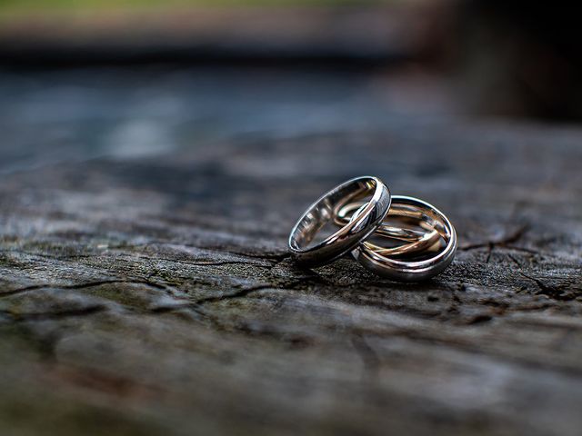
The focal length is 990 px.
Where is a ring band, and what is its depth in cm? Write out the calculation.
Position in the image: (347, 230)
Edge pixels: (294, 256), (385, 185)
Size in pixels = √((385 - 294)² + (256 - 185)²) = 115 px
True size ≈ 2.3 cm
Depth = focal length × true size / size in pixels = 990 × 2.3 / 115 = 19.8 cm
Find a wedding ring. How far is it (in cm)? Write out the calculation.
Position in the image: (415, 266)
Edge pixels: (372, 271), (449, 221)
Size in pixels = √((449 - 372)² + (271 - 221)²) = 92 px
True size ≈ 1.8 cm
Depth = focal length × true size / size in pixels = 990 × 1.8 / 92 = 19.4 cm
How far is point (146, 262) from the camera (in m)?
0.194
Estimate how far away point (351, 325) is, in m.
0.168
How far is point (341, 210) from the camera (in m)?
0.224
